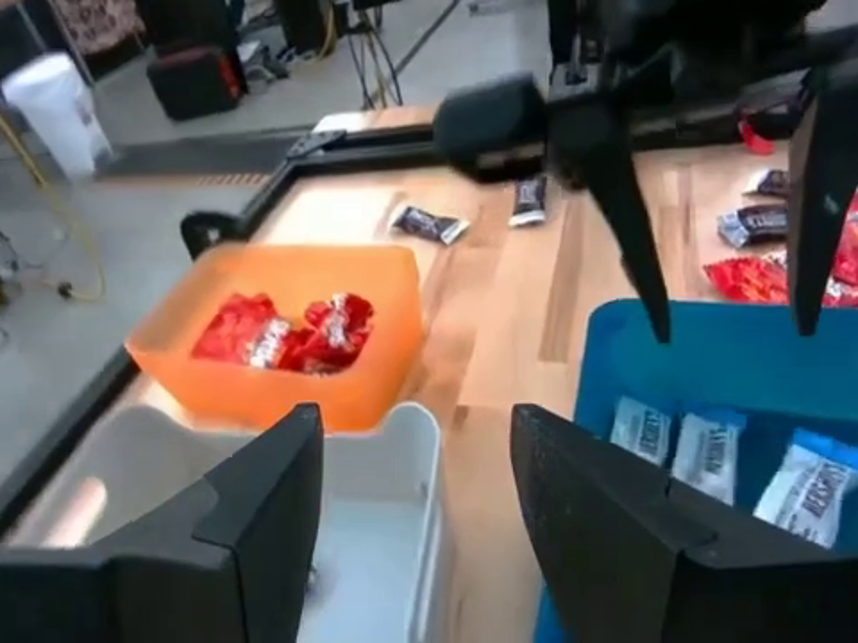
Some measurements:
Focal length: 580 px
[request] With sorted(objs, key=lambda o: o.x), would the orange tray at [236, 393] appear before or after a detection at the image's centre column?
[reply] Before.
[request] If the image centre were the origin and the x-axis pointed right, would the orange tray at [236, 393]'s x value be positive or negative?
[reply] Negative.
